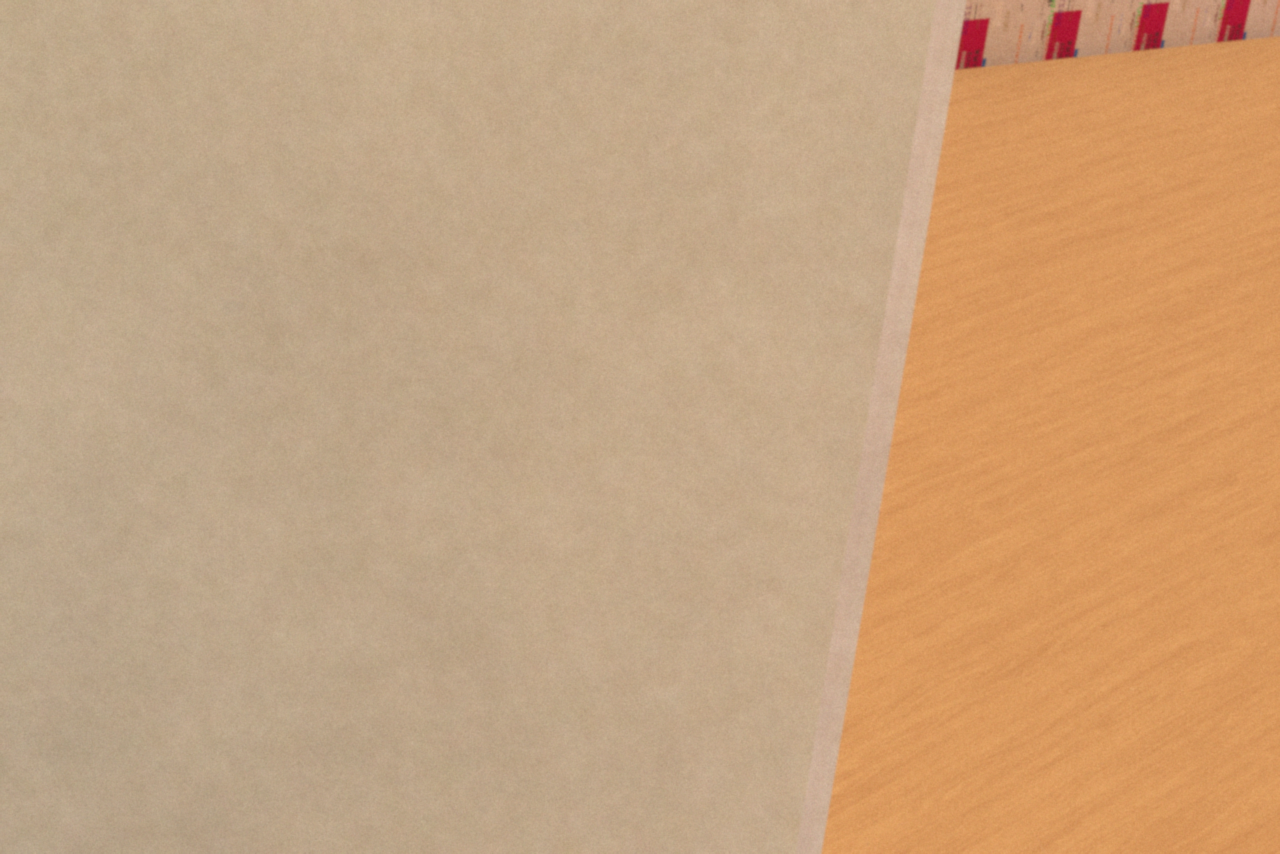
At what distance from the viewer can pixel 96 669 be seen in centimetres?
28.5

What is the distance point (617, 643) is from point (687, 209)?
0.055 m

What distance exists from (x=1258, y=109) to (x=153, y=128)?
361.8cm

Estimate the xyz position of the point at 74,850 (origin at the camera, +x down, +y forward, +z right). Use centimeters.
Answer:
(5.3, 29.6, -7.1)

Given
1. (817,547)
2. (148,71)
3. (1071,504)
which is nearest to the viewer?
(148,71)

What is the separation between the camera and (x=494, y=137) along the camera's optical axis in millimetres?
254

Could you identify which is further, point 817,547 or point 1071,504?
point 1071,504

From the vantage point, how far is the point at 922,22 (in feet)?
0.811

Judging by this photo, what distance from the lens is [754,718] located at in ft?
0.931

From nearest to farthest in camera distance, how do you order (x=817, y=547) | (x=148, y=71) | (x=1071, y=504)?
1. (x=148, y=71)
2. (x=817, y=547)
3. (x=1071, y=504)

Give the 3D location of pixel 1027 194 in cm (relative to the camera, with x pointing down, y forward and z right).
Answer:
(-31.4, 320.0, 52.3)

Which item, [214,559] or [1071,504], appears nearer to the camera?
[214,559]

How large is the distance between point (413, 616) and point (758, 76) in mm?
77

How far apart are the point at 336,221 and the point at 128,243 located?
0.077 ft

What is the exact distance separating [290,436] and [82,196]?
0.036 metres

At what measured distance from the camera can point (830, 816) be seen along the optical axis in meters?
1.807

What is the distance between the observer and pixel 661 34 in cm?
24.9

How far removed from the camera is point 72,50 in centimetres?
25.2

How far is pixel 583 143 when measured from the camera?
0.834 ft

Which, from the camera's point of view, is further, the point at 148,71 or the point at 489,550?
the point at 489,550

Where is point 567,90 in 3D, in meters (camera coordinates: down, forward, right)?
(-0.036, 0.252, -0.008)

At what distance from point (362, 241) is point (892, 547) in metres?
1.984

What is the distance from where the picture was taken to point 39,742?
0.289 meters
